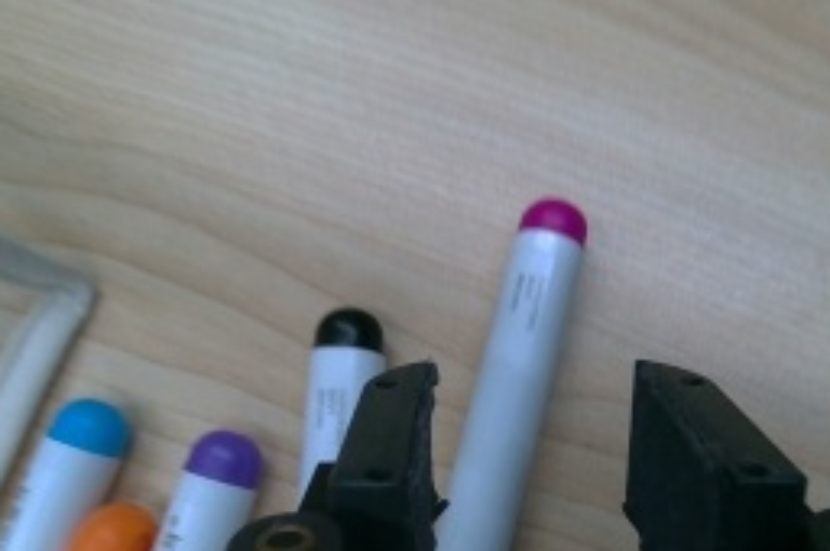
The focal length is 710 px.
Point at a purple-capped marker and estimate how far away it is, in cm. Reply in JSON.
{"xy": [209, 510], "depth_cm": 13.4}
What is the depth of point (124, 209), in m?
0.164
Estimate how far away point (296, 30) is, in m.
0.171
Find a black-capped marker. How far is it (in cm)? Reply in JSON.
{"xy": [342, 377], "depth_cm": 13.8}
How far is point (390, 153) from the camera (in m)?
0.163
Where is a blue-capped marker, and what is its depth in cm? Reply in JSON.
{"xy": [56, 481], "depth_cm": 13.8}
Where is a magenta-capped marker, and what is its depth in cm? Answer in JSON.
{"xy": [500, 452], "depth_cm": 13.4}
